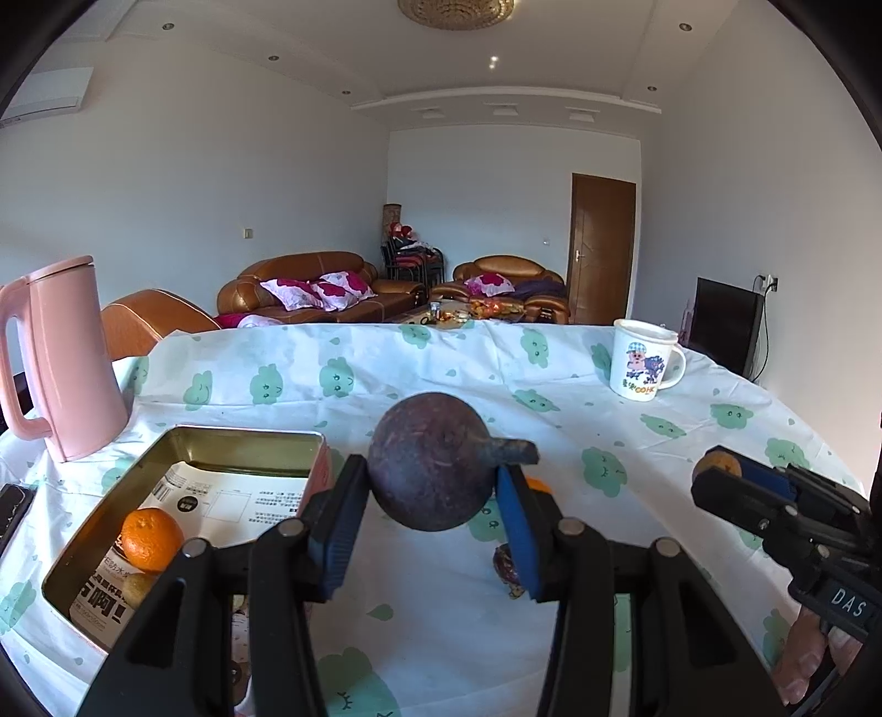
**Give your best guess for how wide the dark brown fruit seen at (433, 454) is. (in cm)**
4.4 cm.

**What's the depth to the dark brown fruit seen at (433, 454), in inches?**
3.9 in.

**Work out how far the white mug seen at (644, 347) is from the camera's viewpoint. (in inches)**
14.8 in.

